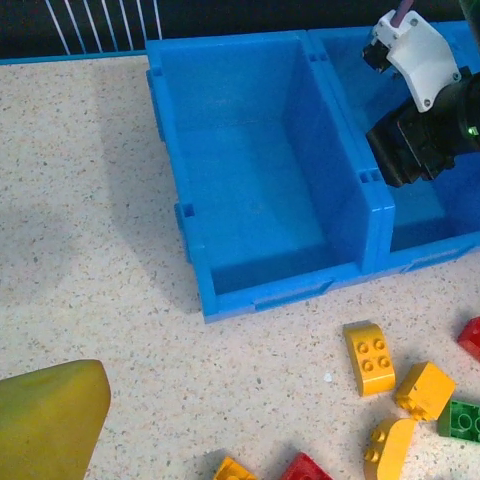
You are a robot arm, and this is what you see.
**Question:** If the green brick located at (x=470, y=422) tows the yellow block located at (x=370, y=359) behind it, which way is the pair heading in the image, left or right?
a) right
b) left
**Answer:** a

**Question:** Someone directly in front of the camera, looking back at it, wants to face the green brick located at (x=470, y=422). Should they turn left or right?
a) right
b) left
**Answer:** b

